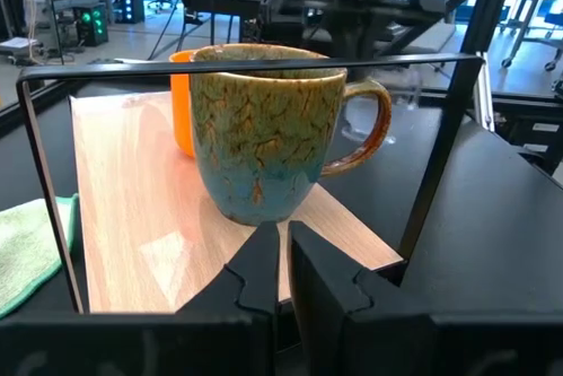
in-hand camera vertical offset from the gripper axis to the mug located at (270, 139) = 0.002 m up
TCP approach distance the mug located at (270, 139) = 0.116 m
